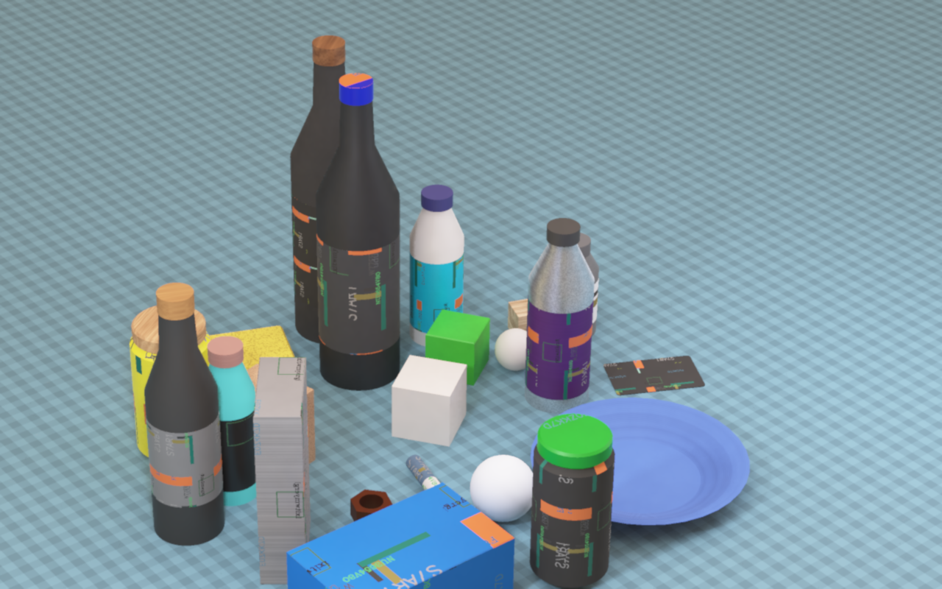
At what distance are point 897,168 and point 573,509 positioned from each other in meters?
0.849

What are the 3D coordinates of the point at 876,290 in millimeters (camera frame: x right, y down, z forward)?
(408, -4, 2263)

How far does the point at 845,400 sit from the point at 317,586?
589 mm

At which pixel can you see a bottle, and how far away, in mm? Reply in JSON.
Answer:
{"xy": [559, 322], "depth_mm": 2015}

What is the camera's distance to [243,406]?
6.205 feet

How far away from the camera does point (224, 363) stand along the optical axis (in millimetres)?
1872

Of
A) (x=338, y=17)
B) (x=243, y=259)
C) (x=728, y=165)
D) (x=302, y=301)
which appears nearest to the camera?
(x=302, y=301)

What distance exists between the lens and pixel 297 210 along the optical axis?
6.894 ft

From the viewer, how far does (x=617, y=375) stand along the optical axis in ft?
6.956

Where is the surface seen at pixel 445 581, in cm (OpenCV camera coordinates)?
(-2.0, 22.6, 177.3)

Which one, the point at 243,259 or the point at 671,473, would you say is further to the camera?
the point at 243,259

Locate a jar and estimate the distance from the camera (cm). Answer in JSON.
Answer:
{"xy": [572, 501], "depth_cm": 179.5}

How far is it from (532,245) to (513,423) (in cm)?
32.6

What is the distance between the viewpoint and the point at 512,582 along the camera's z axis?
182.7cm

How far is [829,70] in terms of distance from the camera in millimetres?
2700

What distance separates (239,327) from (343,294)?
182mm

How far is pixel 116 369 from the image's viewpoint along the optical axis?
211.8cm

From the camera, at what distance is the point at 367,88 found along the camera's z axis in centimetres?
196.2

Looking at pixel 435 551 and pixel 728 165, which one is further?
pixel 728 165
